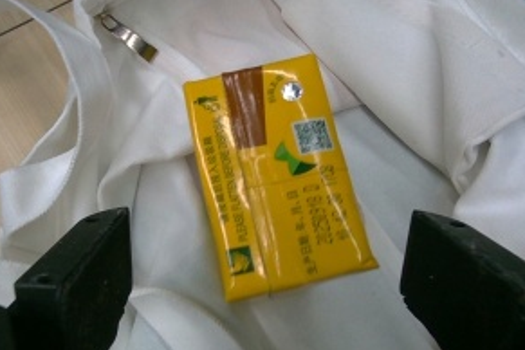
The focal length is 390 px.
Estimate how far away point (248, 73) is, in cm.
11.2
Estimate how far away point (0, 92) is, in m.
0.23
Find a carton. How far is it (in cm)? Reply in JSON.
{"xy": [276, 175], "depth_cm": 10.4}
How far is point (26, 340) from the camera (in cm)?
6.6
